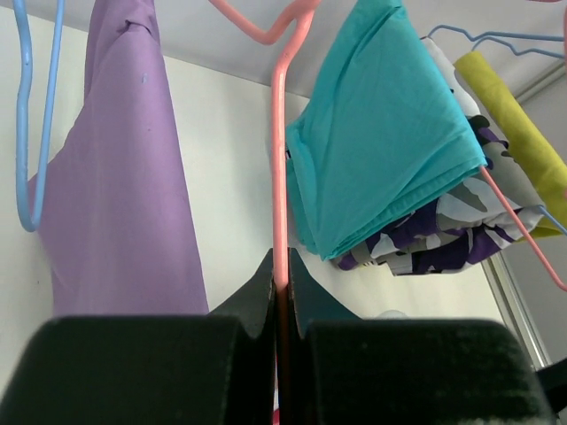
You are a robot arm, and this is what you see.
How far back from the lens is the point at (59, 120)? Tell me briefly. Answer: Close to 46.5 cm.
Compare the point at (360, 302) with the point at (146, 158): which one is closer to the camera? Tell me briefly. Answer: Looks like the point at (146, 158).
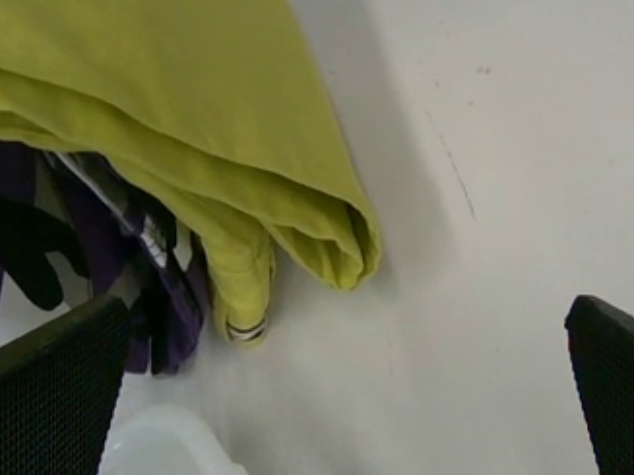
How far back from the lens is the mustard shorts located at (97, 39)? Tell me briefly. Answer: Close to 25.9 cm.
Compare the point at (301, 109) with the point at (134, 138): which one is closer to the camera? Tell me briefly. Answer: Looks like the point at (134, 138).
